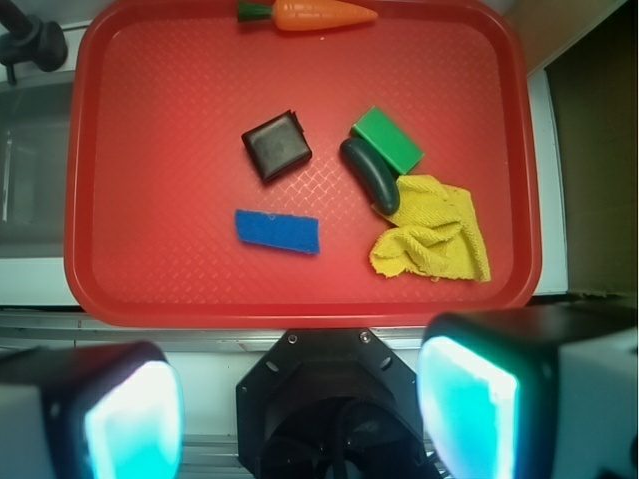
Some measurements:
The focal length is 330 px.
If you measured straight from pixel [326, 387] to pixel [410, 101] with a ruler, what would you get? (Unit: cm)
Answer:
25 centimeters.
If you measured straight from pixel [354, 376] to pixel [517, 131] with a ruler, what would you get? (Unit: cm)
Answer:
26 centimeters.
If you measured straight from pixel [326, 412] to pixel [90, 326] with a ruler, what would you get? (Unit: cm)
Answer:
22 centimeters.
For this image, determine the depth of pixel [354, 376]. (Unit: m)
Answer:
0.23 meters.
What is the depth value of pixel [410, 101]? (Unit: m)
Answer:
0.30 meters.
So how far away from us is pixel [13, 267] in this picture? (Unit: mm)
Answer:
264 millimeters.
